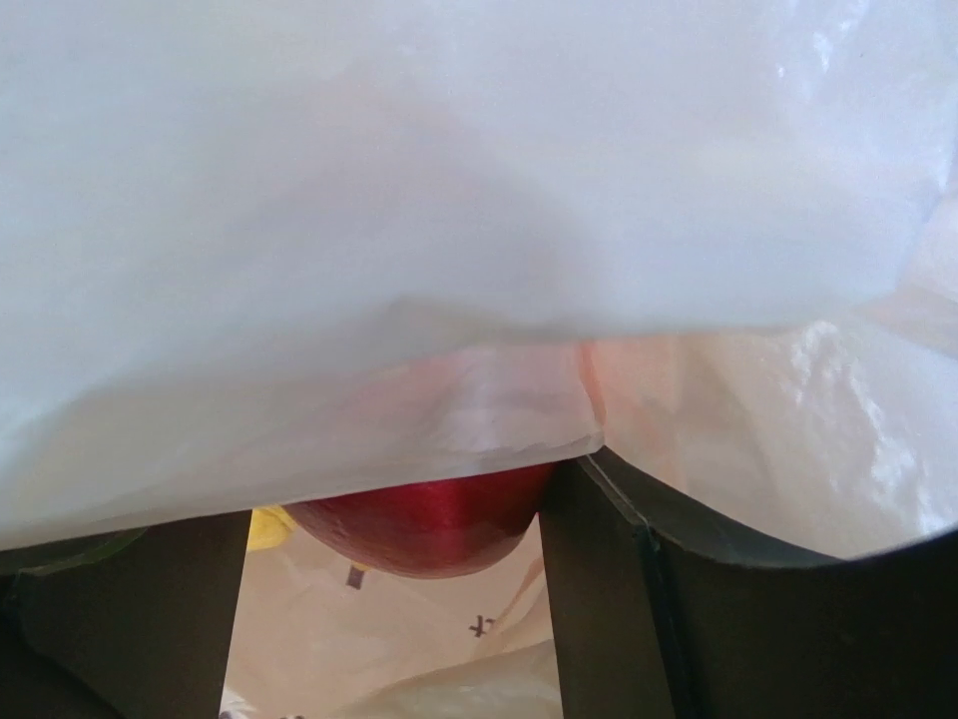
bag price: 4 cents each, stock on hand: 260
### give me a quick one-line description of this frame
A translucent whitish plastic bag hangs across most of the view, partly covering a round red object between two dark gripper fingers, with a bit of something yellow behind it.

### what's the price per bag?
4 cents

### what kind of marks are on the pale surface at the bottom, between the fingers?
small dark printed marks

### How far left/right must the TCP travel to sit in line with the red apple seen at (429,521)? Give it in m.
0.008 metres to the right

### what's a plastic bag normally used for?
carrying or holding items

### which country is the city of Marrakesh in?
Morocco

